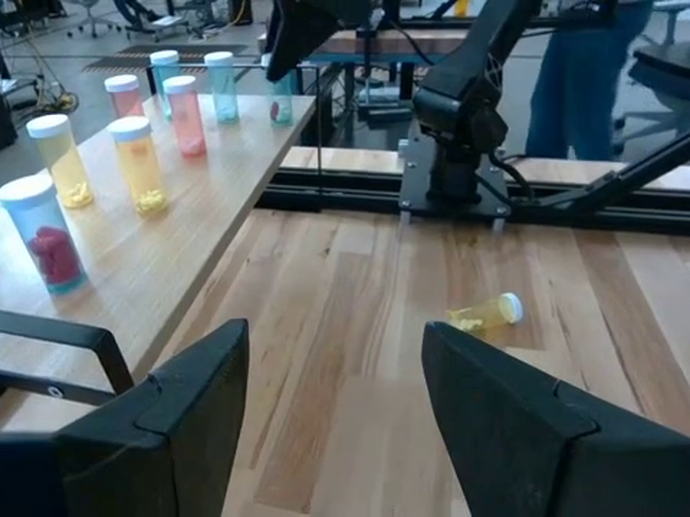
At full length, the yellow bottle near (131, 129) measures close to 2.5 in.
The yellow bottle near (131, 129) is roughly 1.0 in across.
